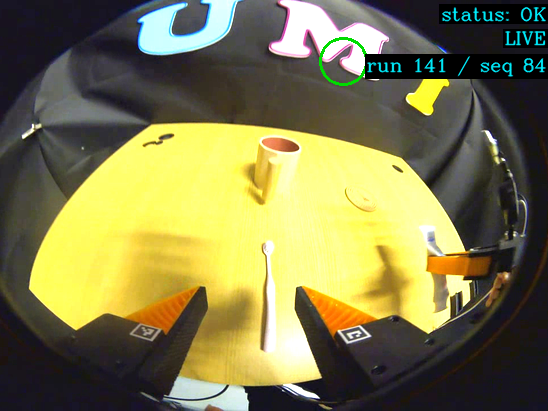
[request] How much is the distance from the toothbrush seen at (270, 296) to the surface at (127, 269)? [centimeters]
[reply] Estimated: 20.9 centimeters.
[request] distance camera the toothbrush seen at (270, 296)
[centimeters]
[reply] The depth is 20.3 centimeters.
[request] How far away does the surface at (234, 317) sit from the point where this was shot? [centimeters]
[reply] The camera is 18.0 centimeters from the surface at (234, 317).
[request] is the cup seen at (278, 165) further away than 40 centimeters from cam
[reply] No.
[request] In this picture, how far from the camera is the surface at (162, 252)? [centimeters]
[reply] 22.2 centimeters, roughly.
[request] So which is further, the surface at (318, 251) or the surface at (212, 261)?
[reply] That's the surface at (318, 251).
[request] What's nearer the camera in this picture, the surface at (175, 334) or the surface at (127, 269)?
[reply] Should be the surface at (175, 334).
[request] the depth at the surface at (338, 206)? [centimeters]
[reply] 36.8 centimeters or so.
